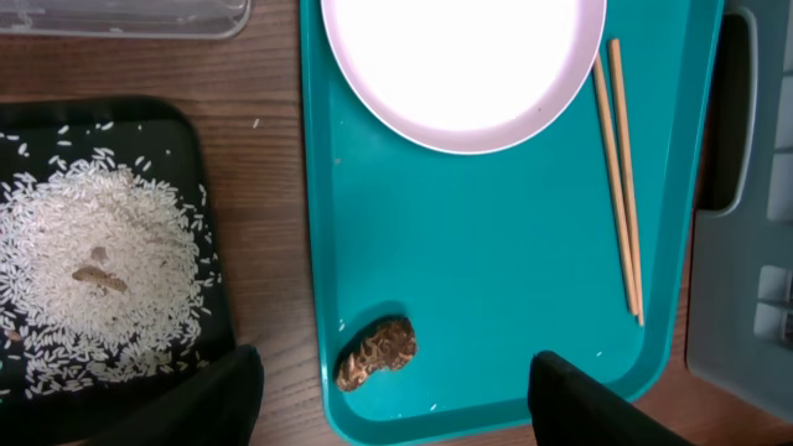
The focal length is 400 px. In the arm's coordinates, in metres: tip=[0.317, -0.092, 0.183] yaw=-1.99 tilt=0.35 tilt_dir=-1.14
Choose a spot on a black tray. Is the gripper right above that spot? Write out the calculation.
Black tray: at (62, 416)
Spot straight below the gripper: (331, 220)
Error right in the picture ~ -0.175 m
Error up in the picture ~ -0.119 m
Picture right, in the arm's axes = (cos(yaw), sin(yaw)) = (cos(-1.99), sin(-1.99)) = (-0.407, -0.913)
Picture up, in the arm's axes = (-sin(yaw), cos(yaw)) = (0.913, -0.407)
Move = error right * picture right + error up * picture up = -0.175 * (-0.407, -0.913) + (-0.119) * (0.913, -0.407) = (-0.037, 0.208) m
Goal = tip + move = (0.317, -0.092) + (-0.037, 0.208) = (0.280, 0.116) m
Distance to move = sqrt((-0.037)**2 + 0.208**2) = 0.211 m
Lined up (within 0.02 m)? 0.211 >= 0.02, so no
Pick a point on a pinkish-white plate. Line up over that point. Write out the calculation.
Pinkish-white plate: at (466, 68)
Spot straight below the gripper: (331, 220)
Error right in the picture ~ 0.094 m
Error up in the picture ~ 0.103 m
Picture right, in the arm's axes = (cos(yaw), sin(yaw)) = (cos(-1.99), sin(-1.99)) = (-0.407, -0.913)
Picture up, in the arm's axes = (-sin(yaw), cos(yaw)) = (0.913, -0.407)
Move = error right * picture right + error up * picture up = 0.094 * (-0.407, -0.913) + 0.103 * (0.913, -0.407) = (0.056, -0.128) m
Goal = tip + move = (0.317, -0.092) + (0.056, -0.128) = (0.373, -0.220) m
Distance to move = sqrt(0.056**2 + (-0.128)**2) = 0.140 m
Already lined up (within 0.02 m)? 0.140 >= 0.02, so no
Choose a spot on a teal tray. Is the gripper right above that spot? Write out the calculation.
Teal tray: at (464, 242)
Spot straight below the gripper: (331, 220)
Error right in the picture ~ 0.099 m
Error up in the picture ~ -0.021 m
Picture right, in the arm's axes = (cos(yaw), sin(yaw)) = (cos(-1.99), sin(-1.99)) = (-0.407, -0.913)
Picture up, in the arm's axes = (-sin(yaw), cos(yaw)) = (0.913, -0.407)
Move = error right * picture right + error up * picture up = 0.099 * (-0.407, -0.913) + (-0.021) * (0.913, -0.407) = (-0.059, -0.082) m
Goal = tip + move = (0.317, -0.092) + (-0.059, -0.082) = (0.258, -0.174) m
Distance to move = sqrt((-0.059)**2 + (-0.082)**2) = 0.101 m
Lined up (within 0.02 m)? 0.101 >= 0.02, so no
